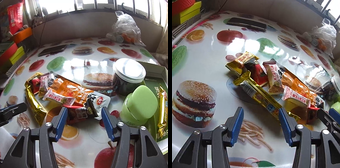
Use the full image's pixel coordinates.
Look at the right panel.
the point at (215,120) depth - 12.5 centimeters
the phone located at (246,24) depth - 29.8 centimeters
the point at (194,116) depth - 11.7 centimeters
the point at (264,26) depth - 32.5 centimeters
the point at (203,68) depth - 16.4 centimeters
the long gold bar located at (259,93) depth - 14.3 centimeters
